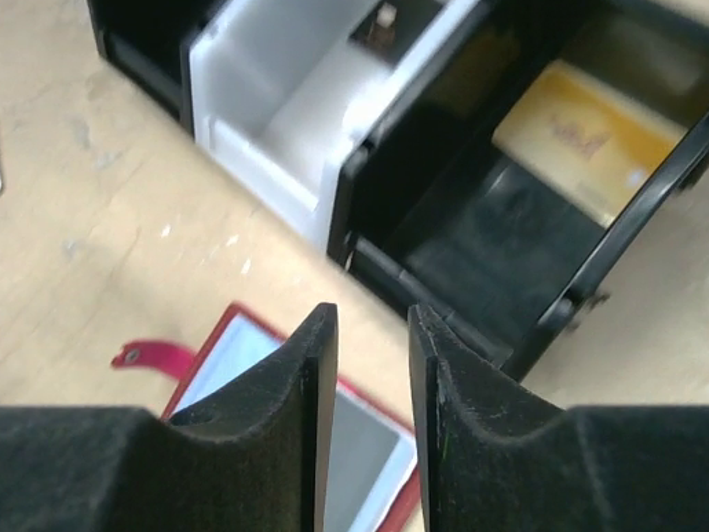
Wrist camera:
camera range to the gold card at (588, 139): 11 in.
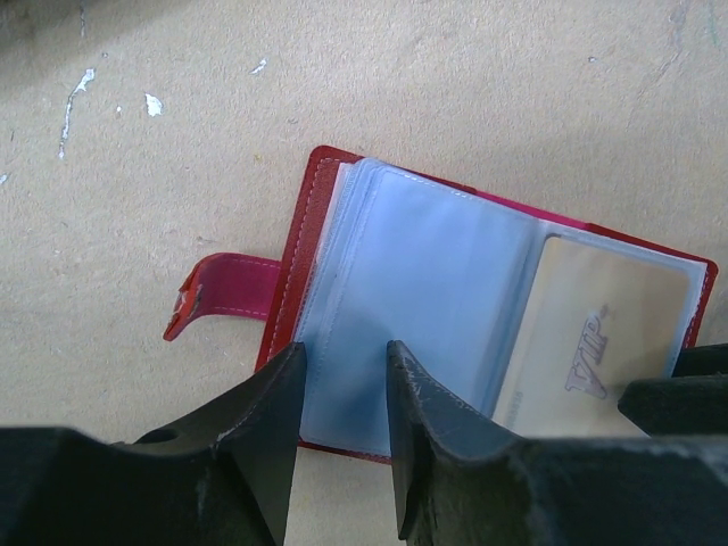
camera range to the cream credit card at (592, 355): 6 in.
